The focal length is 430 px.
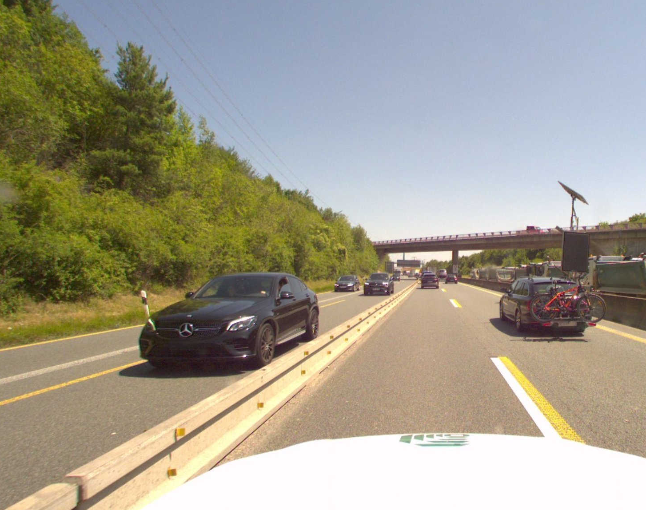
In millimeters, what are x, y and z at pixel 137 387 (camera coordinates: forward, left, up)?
(6648, 2386, -1803)

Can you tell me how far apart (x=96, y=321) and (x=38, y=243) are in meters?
2.99

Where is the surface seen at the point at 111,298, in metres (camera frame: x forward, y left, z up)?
(19.47, 7.83, -1.75)

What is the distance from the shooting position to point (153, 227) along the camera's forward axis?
2374cm

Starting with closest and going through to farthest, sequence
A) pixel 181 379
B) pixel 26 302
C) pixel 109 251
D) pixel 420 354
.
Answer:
pixel 181 379 → pixel 420 354 → pixel 26 302 → pixel 109 251

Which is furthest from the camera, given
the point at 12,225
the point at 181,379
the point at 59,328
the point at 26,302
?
the point at 26,302

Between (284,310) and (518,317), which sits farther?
(518,317)

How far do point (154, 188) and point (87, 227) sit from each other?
968 centimetres

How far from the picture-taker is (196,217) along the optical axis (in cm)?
2726

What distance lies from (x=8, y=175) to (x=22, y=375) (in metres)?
9.74

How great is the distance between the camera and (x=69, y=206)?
712 inches

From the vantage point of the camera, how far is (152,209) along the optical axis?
88.6 ft

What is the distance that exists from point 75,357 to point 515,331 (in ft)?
31.0

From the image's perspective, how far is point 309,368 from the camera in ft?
21.2

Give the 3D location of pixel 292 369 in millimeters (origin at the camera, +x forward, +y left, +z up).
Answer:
(5823, 321, -1480)

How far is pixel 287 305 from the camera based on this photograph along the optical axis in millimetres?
8672

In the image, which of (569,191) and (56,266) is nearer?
(56,266)

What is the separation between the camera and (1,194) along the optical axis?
14775 millimetres

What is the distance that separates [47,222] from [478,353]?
15.1m

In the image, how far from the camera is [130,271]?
2098cm

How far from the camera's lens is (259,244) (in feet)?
113

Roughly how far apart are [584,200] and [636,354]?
56.3 ft

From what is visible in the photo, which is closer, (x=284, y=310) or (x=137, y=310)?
(x=284, y=310)
